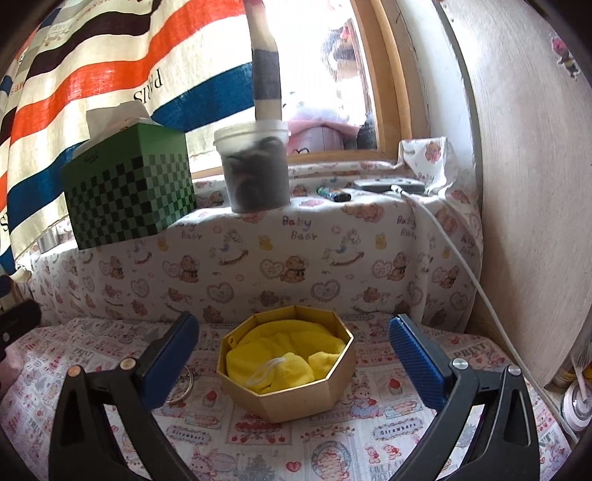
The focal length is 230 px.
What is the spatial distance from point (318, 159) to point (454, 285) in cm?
30.0

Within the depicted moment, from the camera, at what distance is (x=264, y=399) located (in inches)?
5.22

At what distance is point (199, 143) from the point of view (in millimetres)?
298

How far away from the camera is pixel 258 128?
0.22 m

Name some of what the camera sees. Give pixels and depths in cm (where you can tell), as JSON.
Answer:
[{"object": "lighter", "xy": [333, 193], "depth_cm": 26.0}, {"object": "teddy-bear print cloth", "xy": [296, 259], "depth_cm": 25.7}, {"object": "green checkered tissue box", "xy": [130, 185], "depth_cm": 19.8}, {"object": "clear plastic tub", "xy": [255, 168]}, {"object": "white cable", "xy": [474, 280]}]

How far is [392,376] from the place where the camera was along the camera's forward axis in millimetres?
179

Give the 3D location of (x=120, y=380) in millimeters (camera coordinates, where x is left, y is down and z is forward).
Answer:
(57, 43, 48)

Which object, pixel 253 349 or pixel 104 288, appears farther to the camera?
pixel 104 288

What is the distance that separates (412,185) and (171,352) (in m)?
0.30

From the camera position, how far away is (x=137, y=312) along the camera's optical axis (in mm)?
287

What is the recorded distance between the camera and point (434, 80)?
238mm

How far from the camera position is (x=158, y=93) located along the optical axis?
9.46 inches

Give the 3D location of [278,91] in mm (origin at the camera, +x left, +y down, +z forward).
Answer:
(19, -189, 223)

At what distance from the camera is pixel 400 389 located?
162 millimetres

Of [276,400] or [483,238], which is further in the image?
[483,238]

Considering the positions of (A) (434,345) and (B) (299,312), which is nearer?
(A) (434,345)

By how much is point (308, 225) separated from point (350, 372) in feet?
0.50

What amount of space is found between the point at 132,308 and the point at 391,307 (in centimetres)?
39.1
